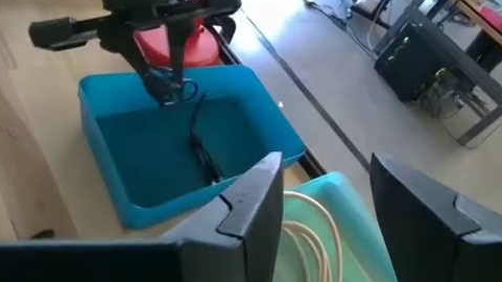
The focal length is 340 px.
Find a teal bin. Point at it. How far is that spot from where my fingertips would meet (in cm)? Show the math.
Where the fingertips would meet: at (333, 164), depth: about 10.9 cm
Teal bin: at (137, 132), depth: about 45.9 cm
Forward = object depth - fingertip depth = 45.9 - 10.9 = 35.0 cm
Right of the fingertips: about -23.3 cm
Down from the fingertips: about 1.6 cm
Total distance = sqrt(forward^2 + right^2 + down^2) = sqrt(35.0^2 + (-23.3)^2 + 1.6^2) = 42.1 cm
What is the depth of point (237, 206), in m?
0.07
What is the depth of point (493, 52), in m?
2.88
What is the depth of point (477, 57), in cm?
296.7
